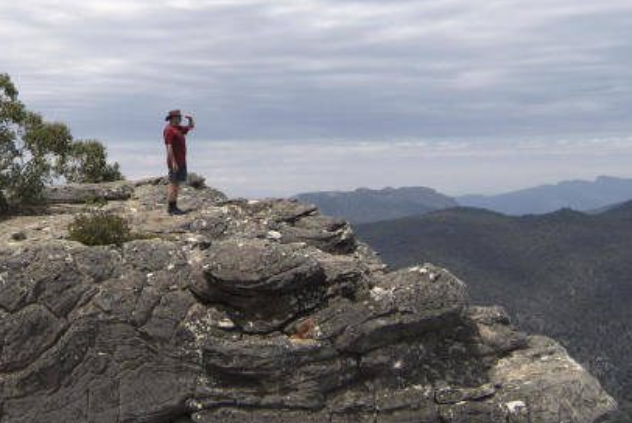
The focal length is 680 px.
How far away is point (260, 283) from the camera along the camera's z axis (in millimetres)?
19631

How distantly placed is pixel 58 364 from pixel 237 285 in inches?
218

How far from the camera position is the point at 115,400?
62.0ft

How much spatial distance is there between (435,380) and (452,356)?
100 cm

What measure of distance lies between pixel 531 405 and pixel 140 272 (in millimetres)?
12217

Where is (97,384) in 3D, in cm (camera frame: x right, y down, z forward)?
(-630, 498, 1871)

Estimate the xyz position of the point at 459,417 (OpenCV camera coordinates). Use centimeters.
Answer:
(417, 621, 2121)

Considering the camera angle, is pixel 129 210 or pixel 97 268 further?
pixel 129 210

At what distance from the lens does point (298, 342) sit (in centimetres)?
2007

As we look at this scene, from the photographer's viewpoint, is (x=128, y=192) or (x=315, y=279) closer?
(x=315, y=279)

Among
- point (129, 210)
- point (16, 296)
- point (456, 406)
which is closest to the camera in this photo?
point (16, 296)

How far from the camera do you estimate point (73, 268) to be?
1897 centimetres

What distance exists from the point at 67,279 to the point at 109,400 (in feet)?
12.1

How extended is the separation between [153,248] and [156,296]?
5.38 feet

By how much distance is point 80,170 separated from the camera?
3278 centimetres

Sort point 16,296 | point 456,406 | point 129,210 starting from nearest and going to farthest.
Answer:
point 16,296, point 456,406, point 129,210

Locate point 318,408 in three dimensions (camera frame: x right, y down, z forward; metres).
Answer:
(-0.04, 5.94, 20.63)

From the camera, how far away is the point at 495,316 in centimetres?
2413

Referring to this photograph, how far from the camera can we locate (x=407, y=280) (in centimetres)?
2148

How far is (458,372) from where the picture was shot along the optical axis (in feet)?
71.9

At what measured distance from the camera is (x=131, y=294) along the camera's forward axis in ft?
63.4

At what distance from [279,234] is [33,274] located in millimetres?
8477

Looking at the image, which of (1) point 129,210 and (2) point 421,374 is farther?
(1) point 129,210
